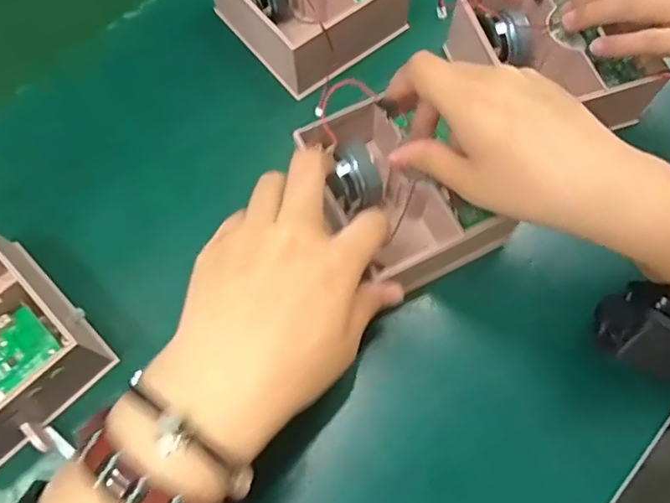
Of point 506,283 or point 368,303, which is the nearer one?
point 368,303

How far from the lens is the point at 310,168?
0.814 feet

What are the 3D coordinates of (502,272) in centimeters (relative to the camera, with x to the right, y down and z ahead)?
(11.3, 1.4, 35.4)

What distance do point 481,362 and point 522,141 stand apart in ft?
0.560

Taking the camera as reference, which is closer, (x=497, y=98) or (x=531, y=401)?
(x=497, y=98)

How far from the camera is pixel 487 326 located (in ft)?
1.157

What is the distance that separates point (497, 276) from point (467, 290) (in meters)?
0.022

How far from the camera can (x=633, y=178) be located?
0.775ft

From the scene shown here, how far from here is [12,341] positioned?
27.4 centimetres

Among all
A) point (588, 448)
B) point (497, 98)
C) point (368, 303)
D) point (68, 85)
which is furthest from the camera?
point (68, 85)

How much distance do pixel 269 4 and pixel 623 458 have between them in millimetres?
359

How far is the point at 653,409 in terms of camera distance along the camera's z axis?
1.014ft

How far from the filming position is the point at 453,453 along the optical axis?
1.099 ft

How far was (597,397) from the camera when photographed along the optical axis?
32.5cm

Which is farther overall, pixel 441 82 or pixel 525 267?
pixel 525 267

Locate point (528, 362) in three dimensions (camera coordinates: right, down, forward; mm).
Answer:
(126, 72, 343)

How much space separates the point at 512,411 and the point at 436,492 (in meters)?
0.069

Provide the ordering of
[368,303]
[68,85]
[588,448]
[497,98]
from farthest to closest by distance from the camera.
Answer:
[68,85] > [588,448] > [368,303] > [497,98]

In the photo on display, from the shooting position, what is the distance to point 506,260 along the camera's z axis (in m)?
0.354

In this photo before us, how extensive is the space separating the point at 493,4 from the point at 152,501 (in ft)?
1.097

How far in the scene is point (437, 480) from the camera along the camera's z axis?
32.9 cm

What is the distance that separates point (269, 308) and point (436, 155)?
0.115m

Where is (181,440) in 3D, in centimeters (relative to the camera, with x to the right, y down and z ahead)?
(-5.2, 6.5, 18.6)
